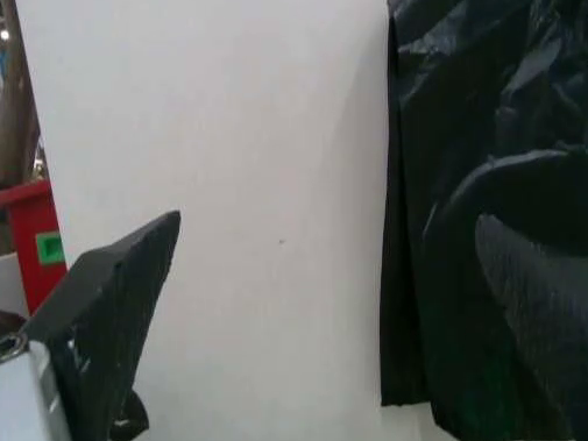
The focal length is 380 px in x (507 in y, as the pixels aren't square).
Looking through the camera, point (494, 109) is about 38.6cm away.
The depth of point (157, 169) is 45.8cm.
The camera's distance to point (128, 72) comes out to 44.3cm.
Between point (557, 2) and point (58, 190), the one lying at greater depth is point (58, 190).
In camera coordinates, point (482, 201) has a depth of 39.9cm.
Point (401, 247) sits 42.9cm from the camera.
